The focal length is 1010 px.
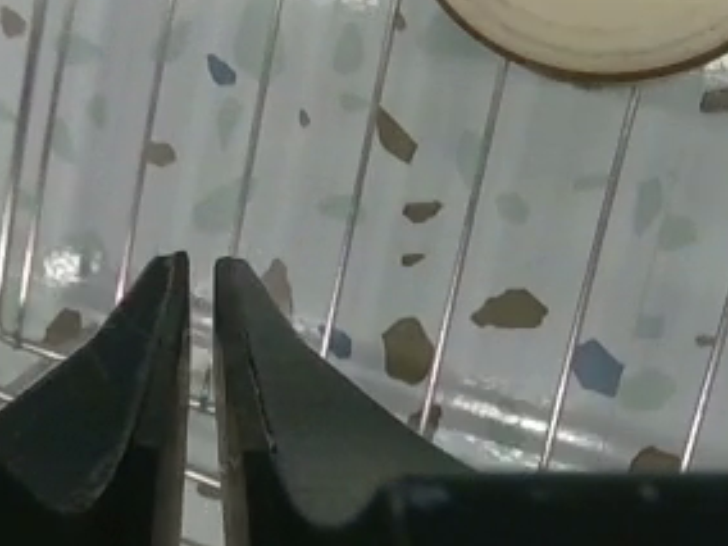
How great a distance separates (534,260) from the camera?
0.279 metres

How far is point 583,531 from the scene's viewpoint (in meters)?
0.035

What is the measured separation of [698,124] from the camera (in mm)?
264

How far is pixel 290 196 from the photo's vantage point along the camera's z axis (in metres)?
0.292

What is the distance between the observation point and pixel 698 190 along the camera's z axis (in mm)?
267

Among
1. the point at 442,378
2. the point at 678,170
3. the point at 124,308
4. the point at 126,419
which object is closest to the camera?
the point at 126,419

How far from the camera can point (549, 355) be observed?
283mm

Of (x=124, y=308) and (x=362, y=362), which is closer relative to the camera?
(x=124, y=308)

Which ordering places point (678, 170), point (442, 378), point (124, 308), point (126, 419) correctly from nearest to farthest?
point (126, 419), point (124, 308), point (678, 170), point (442, 378)

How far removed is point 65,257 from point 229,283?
20.0 centimetres

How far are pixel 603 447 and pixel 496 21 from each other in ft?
0.505

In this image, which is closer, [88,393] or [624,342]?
[88,393]

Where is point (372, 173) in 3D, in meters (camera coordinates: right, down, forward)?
(0.002, -0.028, 0.285)

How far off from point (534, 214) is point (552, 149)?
0.018 metres

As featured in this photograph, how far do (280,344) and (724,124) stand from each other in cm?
18.9

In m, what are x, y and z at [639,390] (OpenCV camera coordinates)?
(0.070, 0.030, 0.279)

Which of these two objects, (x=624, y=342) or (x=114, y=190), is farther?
(x=114, y=190)

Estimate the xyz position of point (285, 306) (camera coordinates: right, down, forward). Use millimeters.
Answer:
(-23, 9, 298)

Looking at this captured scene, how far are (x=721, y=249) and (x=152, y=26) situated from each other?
16.7 centimetres

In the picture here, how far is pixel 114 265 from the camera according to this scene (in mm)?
309

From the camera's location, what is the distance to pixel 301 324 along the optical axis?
29.8 cm

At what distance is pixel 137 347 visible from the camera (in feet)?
0.349

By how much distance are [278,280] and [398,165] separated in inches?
1.94
